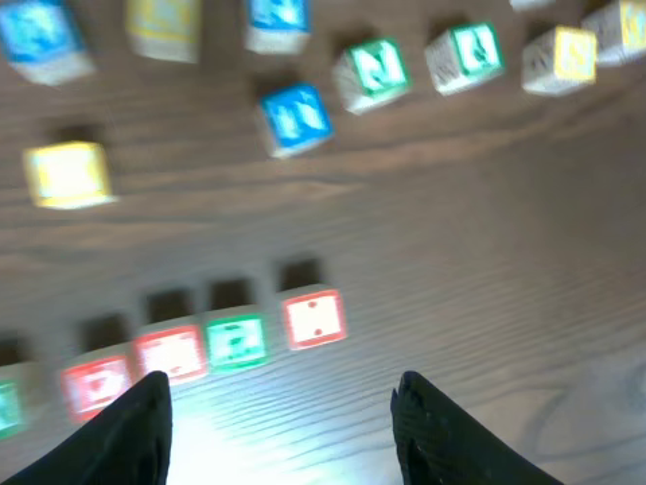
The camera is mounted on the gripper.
The loose cubes — how wide is it in reality? Give it in cm. Number only.
=> 3.6
